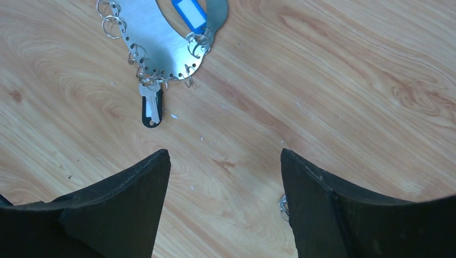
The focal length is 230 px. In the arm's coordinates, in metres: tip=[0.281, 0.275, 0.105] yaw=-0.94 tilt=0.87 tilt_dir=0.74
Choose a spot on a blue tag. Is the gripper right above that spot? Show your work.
Blue tag: pixel (193, 13)
Where the gripper would land: (232, 144)
Offset right in the image: about -0.038 m
Offset up in the image: about 0.132 m
Image right, in the arm's axes = (cos(yaw), sin(yaw)) = (cos(-0.94), sin(-0.94)) = (0.590, -0.808)
Image up, in the arm's axes = (-sin(yaw), cos(yaw)) = (0.808, 0.590)
Move = offset right * image right + offset up * image up = -0.038 * (0.590, -0.808) + 0.132 * (0.808, 0.590) = (0.084, 0.109) m
New position = tip + move = (0.281, 0.275) + (0.084, 0.109) = (0.365, 0.384) m
Length of the move = sqrt(0.084^2 + 0.109^2) = 0.138 m
Lined up (within 0.02 m)? 0.138 >= 0.02, so no
